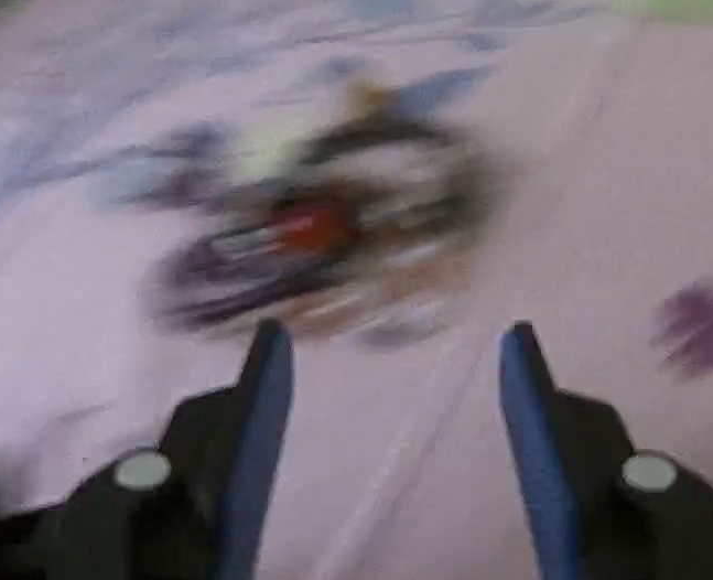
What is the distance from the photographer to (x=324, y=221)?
21.6cm

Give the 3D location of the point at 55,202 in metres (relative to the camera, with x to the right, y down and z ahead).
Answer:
(-0.144, -0.038, 0.300)

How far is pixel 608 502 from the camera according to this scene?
7.7cm

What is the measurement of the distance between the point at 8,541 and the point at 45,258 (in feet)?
0.74

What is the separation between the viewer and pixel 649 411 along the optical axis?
0.471ft

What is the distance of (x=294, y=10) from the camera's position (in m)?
0.34

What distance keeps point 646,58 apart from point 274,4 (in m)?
0.21

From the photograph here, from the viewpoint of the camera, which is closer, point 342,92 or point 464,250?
point 464,250

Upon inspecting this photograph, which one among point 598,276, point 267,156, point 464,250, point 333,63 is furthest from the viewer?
point 333,63

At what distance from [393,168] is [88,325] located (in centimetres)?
12.4

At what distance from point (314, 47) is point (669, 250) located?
19.7 cm

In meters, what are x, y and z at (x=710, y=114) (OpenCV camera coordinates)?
(0.111, -0.052, 0.187)

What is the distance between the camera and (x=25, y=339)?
0.807 ft

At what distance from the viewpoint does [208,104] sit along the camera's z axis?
300 millimetres

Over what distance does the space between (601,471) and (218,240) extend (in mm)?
177

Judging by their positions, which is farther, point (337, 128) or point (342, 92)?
point (342, 92)

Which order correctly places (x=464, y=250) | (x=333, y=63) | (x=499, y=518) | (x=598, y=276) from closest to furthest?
(x=499, y=518), (x=598, y=276), (x=464, y=250), (x=333, y=63)

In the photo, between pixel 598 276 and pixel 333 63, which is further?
pixel 333 63

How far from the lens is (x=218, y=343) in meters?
0.21

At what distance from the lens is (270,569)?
156mm

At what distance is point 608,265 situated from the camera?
0.17 meters

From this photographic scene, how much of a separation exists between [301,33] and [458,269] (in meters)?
0.18

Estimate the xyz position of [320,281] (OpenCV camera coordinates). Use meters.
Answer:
(-0.011, -0.002, 0.206)
